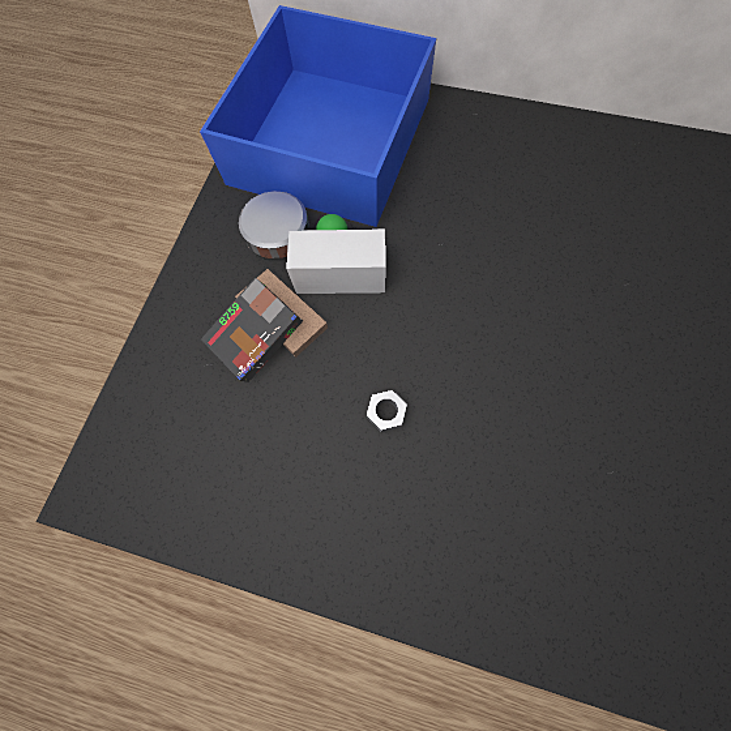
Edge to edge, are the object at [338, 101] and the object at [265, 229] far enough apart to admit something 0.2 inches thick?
Yes
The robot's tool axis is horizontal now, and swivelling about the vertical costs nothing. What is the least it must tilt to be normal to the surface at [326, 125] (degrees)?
90 degrees
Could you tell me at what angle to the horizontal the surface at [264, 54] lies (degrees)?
90 degrees
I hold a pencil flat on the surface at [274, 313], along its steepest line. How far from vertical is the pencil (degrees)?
76 degrees
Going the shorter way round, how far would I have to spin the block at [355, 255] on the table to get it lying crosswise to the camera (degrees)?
0 degrees
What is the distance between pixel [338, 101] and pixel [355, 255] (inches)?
12.2 inches
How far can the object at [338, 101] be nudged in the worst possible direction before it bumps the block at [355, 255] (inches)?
1.9 inches
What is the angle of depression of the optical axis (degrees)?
72 degrees
